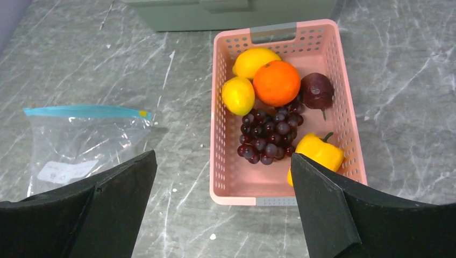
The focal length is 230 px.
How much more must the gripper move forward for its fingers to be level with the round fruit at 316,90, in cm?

21.2

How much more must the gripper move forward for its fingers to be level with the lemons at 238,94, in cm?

18.3

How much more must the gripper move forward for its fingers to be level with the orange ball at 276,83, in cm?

20.2

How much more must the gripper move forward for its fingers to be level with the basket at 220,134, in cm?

16.3

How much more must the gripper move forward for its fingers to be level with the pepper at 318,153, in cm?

10.4

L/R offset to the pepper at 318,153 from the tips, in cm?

right 12.7

